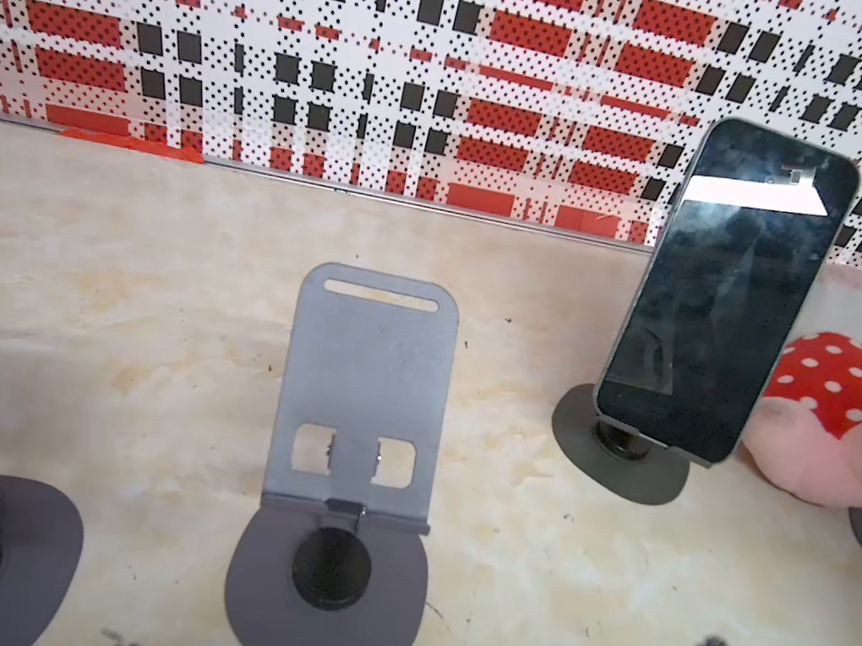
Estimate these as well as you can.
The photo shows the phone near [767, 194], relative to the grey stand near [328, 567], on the right.
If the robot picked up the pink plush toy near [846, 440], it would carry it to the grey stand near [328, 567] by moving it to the left in the frame.
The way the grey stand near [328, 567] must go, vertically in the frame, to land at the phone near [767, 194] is up.
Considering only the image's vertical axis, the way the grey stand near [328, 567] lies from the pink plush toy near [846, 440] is down.
